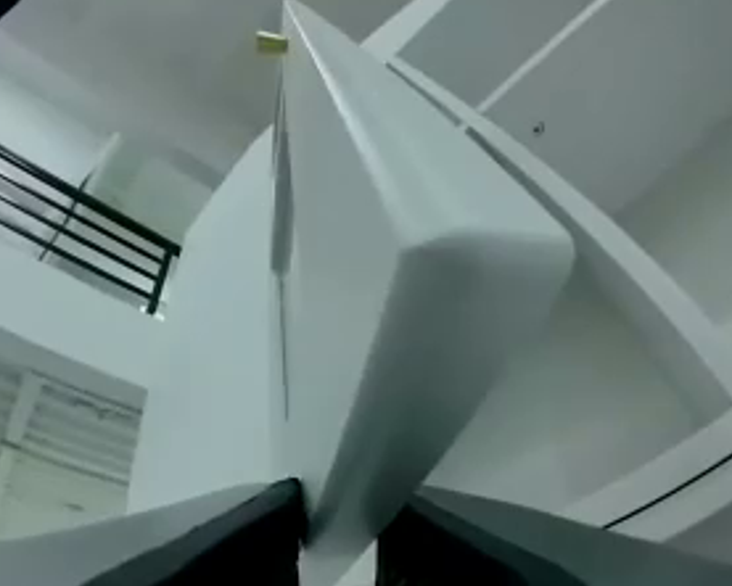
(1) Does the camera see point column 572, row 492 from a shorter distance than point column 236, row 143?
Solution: yes
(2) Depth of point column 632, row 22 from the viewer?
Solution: 30 centimeters
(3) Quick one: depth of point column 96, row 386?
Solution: 151 centimeters
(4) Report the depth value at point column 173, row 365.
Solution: 148 centimeters
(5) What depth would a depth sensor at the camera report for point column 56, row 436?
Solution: 194 centimeters
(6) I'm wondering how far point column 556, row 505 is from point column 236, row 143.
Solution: 368 centimeters
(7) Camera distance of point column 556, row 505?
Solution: 35 centimeters
